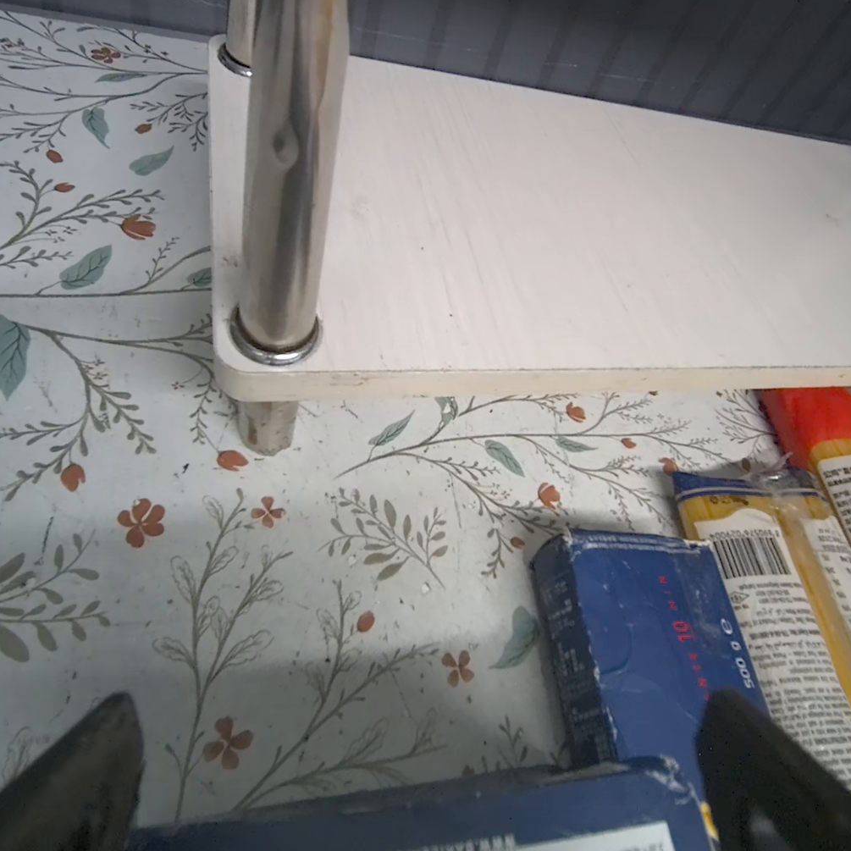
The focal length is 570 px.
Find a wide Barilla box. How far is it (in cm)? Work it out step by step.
Pixel: (648, 645)
Opposite edges: (557, 685), (744, 643)
Size in the image = √((744 − 557)² + (685 − 643)²) = 192 px
Physical size ≈ 7.2 cm
Depth = focal length × physical size ÷ size in the image = 570 × 7.2 ÷ 192 = 21.4 cm
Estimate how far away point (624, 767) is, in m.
0.145
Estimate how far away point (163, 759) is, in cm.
17.8
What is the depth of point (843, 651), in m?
0.237
